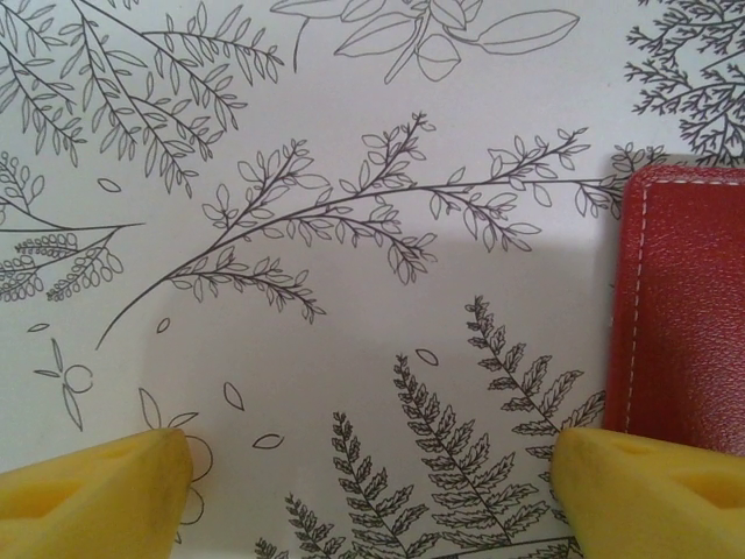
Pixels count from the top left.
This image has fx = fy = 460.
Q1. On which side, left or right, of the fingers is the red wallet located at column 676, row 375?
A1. right

